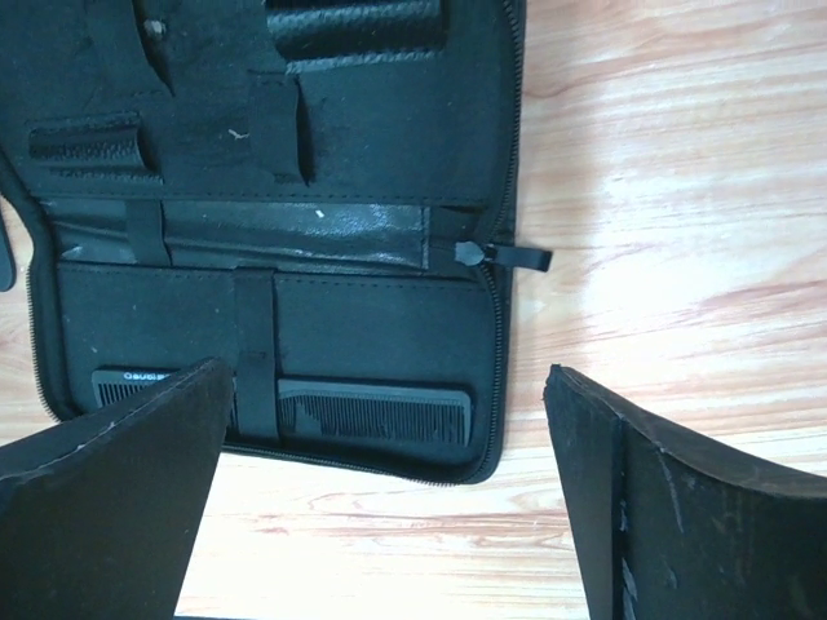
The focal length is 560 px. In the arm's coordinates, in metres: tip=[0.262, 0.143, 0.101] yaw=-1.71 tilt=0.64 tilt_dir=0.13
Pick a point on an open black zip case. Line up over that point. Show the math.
Open black zip case: pixel (376, 317)
Going straight down, the gripper lands at: (434, 301)
Gap right in the image ≈ -0.024 m
Gap up in the image ≈ -0.008 m
Image right, in the arm's axes = (cos(yaw), sin(yaw)) = (cos(-1.71), sin(-1.71)) = (-0.139, -0.990)
Image up, in the arm's axes = (-sin(yaw), cos(yaw)) = (0.990, -0.139)
Move = gap right × image right + gap up × image up = -0.024 × (-0.139, -0.990) + (-0.008) × (0.990, -0.139) = (-0.005, 0.025) m
Target = tip + move = (0.262, 0.143) + (-0.005, 0.025) = (0.257, 0.168) m
Length of the move = √((-0.005)² + 0.025²) = 0.025 m
Already lined up (within 0.02 m)? 0.025 ≥ 0.02, so no
